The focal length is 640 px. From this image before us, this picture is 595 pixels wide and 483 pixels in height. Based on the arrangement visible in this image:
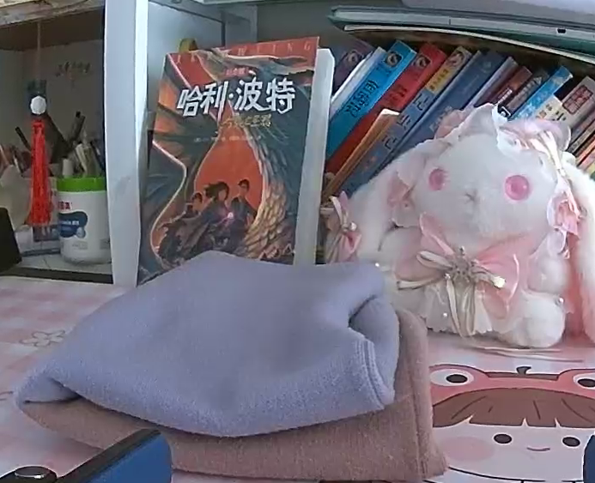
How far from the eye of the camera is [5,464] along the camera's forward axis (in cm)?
28.9

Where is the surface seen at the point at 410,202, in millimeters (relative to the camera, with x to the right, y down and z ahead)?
(86, -30, 487)

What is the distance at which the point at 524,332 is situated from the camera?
433 millimetres

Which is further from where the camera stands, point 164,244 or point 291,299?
point 164,244

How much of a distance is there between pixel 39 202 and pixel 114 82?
0.582ft

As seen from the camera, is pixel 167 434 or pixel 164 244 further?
pixel 164 244

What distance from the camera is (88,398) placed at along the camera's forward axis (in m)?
0.286

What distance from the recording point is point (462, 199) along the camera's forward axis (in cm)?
45.2

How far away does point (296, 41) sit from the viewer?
20.86 inches

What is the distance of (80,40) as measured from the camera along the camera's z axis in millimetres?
919

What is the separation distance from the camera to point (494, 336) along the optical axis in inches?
17.66

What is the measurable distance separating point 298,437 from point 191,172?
34.7 centimetres

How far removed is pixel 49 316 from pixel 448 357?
33.9cm

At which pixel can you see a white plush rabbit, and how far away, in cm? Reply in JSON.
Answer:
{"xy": [490, 235], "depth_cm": 44.1}

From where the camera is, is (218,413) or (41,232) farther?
(41,232)

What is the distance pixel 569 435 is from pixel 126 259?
45.0cm

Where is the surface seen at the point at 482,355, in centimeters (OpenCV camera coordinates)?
(12.9, 8.0, 43.2)

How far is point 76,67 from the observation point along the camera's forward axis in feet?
3.142
